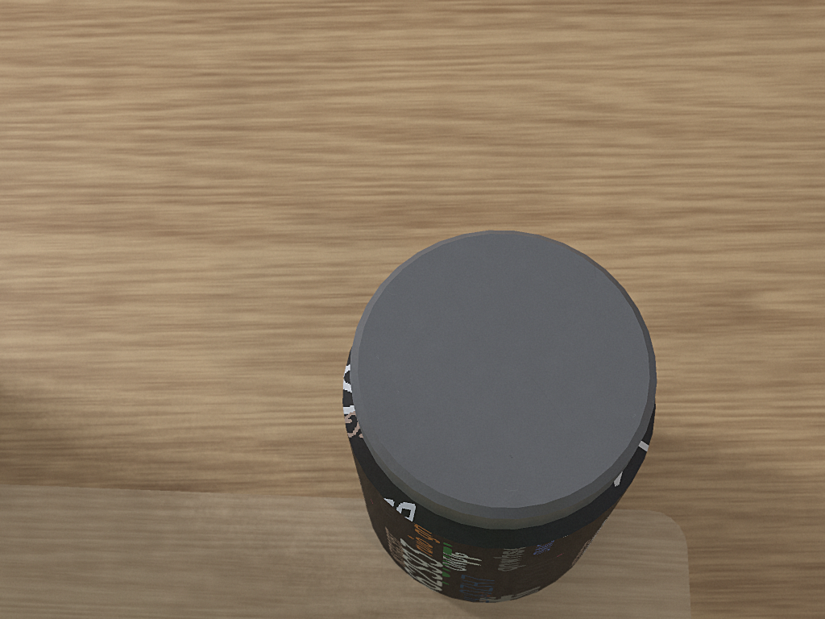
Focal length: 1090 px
What's the range from the camera to the jar, in mm?
Answer:
244 millimetres.
Is the breadth of the jar smaller than 40 millimetres? Reply YES or NO.
Answer:
NO.
